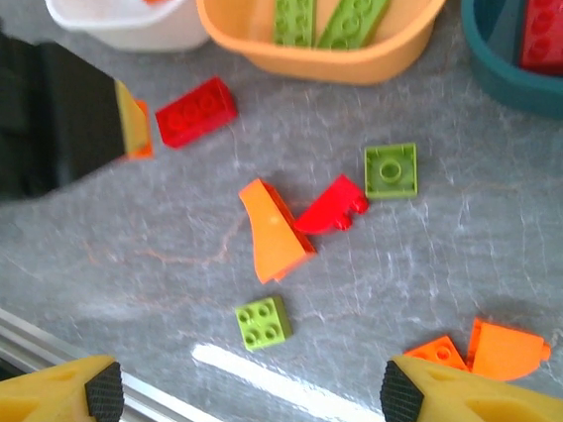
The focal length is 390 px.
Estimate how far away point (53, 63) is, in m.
0.152
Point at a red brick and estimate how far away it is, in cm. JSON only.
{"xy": [197, 112], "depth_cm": 31.4}
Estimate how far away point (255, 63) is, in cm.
29.1
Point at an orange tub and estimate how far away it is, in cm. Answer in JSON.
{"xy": [325, 53], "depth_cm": 22.6}
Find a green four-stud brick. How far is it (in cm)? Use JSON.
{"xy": [262, 324], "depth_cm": 27.9}
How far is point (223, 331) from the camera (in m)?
0.312
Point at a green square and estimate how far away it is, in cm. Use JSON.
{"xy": [391, 172], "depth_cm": 25.2}
